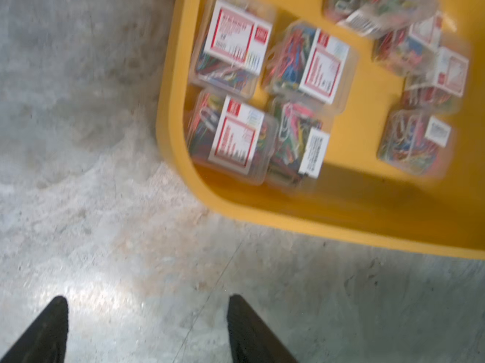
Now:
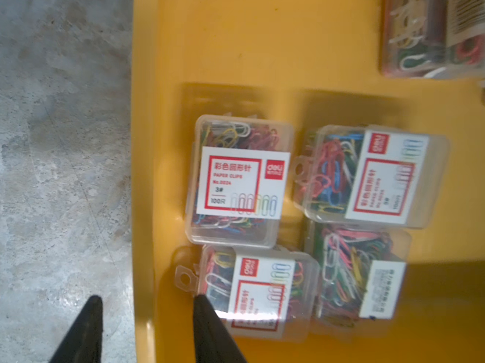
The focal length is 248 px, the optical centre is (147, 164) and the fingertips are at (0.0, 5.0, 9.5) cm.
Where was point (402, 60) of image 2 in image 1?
[336, 4]
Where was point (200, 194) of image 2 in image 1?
[207, 36]
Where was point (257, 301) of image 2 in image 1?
[236, 137]
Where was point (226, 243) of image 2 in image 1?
[219, 85]
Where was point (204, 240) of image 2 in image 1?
[203, 78]
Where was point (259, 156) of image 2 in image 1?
[253, 20]
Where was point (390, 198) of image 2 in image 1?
[325, 81]
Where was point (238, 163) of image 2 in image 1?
[239, 20]
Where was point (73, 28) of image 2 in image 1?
out of view
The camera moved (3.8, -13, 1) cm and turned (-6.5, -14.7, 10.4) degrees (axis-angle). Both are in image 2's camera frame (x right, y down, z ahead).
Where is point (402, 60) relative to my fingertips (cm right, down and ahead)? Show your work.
In image 1: (336, 4)
Lens distortion: small
With the camera's turn undone = (336, 4) rotated by (6.5, 14.7, -10.4) degrees = (444, -149)
Parallax in y = -149 − 60 = -209 px
Pixels from centre = -149 − 164 = -313 px
Depth = (focal length × move down − pixels from centre × move ahead) ÷ parallax = (248 × (-13) − (-313) × 1) ÷ (-209) = (-3224 − (-313)) ÷ (-209) = -2911 ÷ (-209) = 13.9 cm
Right of the camera ≈ 14.4 cm
Down from the camera ≈ -5.5 cm
Offset = (right, down, depth) − fingertips = (14.4, -5.5, 13.9) − (0.0, 5.0, 9.5) = (14.4, -10.5, 4.4) cm
Is that point where the fingertips would close? no
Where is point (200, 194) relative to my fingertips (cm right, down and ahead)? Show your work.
In image 1: (207, 36)
Lens distortion: small
With the camera's turn undone = (207, 36) rotated by (6.5, 14.7, -10.4) degrees = (255, -33)
Parallax in y = -33 − 194 = -227 px
Pixels from centre = -33 − 164 = -197 px
Depth = (focal length × move down − pixels from centre × move ahead) ÷ parallax = (248 × (-13) − (-197) × 1) ÷ (-227) = (-3224 − (-197)) ÷ (-227) = -3027 ÷ (-227) = 13.3 cm
Right of the camera = (x − centre x) × depth ÷ focal length = (200 − 147) × 13.3 ÷ 248 = 2.8 cm
Down from the camera = (y − centre y) × depth ÷ focal length = (194 − 164) × 13.3 ÷ 248 = 1.6 cm
Offset = (right, down, depth) − fingertips = (2.8, 1.6, 13.3) − (0.0, 5.0, 9.5) = (2.8, -3.4, 3.8) cm
Is that point where the fingertips would close? no
